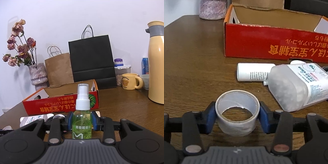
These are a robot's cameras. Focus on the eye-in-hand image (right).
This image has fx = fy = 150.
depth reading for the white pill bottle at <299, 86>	170 mm
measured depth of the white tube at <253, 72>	223 mm
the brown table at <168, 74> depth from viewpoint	237 mm
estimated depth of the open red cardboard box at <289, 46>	283 mm
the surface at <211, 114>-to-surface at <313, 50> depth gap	171 mm
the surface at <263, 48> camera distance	286 mm
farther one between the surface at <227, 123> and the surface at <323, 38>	The surface at <323, 38>
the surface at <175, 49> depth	315 mm
